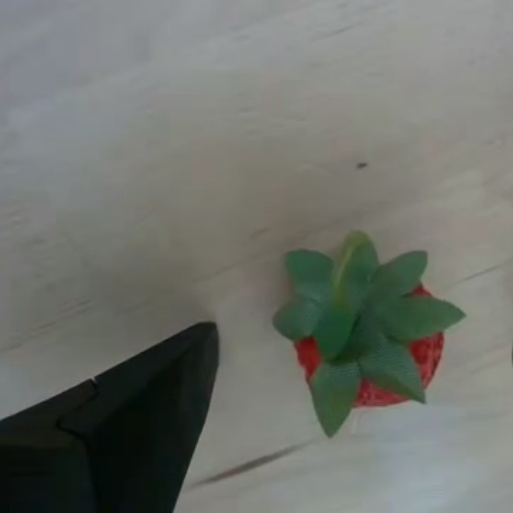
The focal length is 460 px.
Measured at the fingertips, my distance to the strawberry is 1.7 cm.
